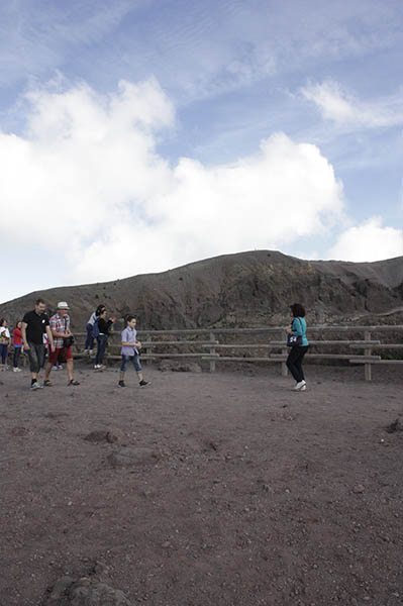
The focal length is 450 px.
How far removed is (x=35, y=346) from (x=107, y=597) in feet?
25.2

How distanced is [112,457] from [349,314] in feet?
70.1

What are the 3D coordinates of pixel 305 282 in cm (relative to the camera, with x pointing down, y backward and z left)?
(-126, -2748, -634)

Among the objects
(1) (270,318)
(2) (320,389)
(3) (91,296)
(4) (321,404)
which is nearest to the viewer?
(4) (321,404)

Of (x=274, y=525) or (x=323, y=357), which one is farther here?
(x=323, y=357)

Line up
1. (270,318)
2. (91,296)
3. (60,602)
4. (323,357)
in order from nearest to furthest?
(60,602), (323,357), (270,318), (91,296)

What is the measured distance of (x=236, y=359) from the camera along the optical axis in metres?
13.2

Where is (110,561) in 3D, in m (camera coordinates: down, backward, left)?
(1.66, -2.90, 0.58)

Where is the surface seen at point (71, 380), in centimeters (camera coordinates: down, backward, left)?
(171, -998, 289)

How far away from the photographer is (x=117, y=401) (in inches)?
312

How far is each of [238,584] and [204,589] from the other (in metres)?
0.21

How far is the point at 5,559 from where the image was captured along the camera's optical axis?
2939 millimetres

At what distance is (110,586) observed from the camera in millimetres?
2625

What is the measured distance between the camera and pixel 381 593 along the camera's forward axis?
2.59 metres

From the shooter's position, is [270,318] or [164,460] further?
[270,318]

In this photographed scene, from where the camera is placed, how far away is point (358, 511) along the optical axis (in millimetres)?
3535

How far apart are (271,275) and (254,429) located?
891 inches

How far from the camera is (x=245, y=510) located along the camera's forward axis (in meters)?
3.58

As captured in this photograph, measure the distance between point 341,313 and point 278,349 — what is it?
1230 centimetres

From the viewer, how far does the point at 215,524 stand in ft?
11.0

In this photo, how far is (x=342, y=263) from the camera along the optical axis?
30.5 meters

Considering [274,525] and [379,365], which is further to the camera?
[379,365]

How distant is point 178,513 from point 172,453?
55.2 inches
